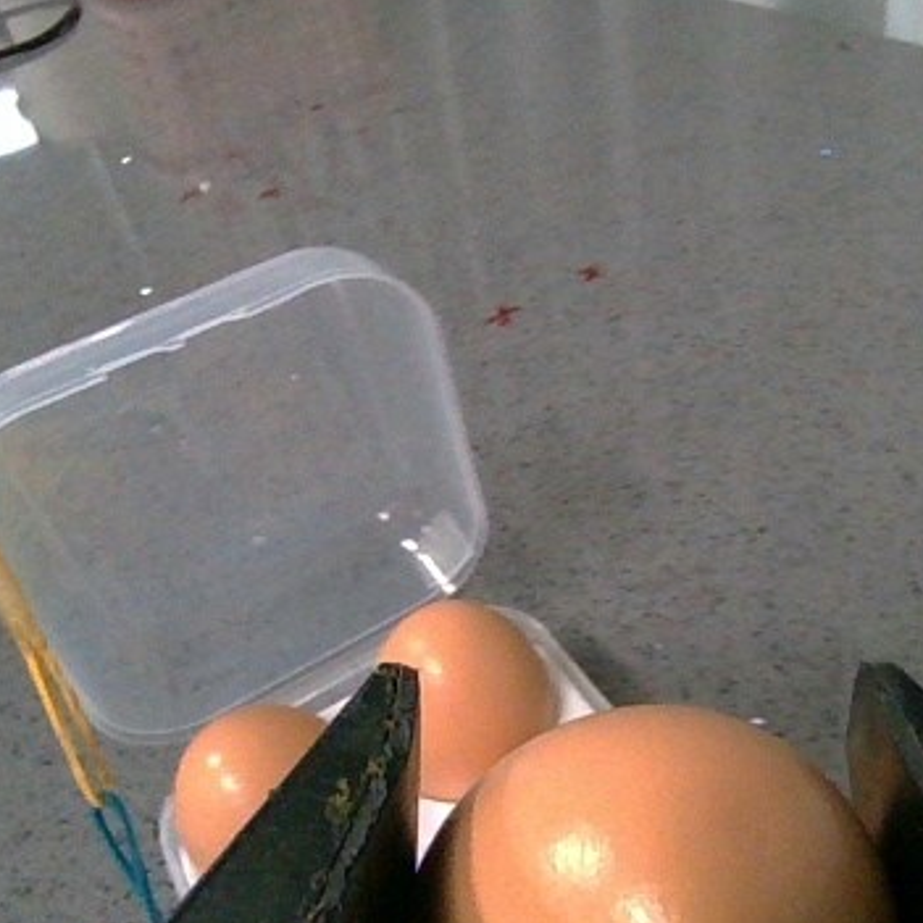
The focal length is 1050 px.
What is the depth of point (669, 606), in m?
0.31
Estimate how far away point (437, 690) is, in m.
0.23
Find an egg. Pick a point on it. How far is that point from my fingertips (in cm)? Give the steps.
Where the fingertips would meet: pixel (610, 700), depth ≈ 10.0 cm
Egg: pixel (650, 898), depth ≈ 7.4 cm
Forward = object depth - fingertip depth = 7.4 - 10.0 = -2.6 cm
Right of the fingertips ≈ 0.1 cm
Down from the fingertips ≈ 0.8 cm
Distance = √(forward² + right² + down²) = √((-2.6)² + 0.1² + 0.8²) = 2.7 cm
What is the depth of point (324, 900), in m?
0.07
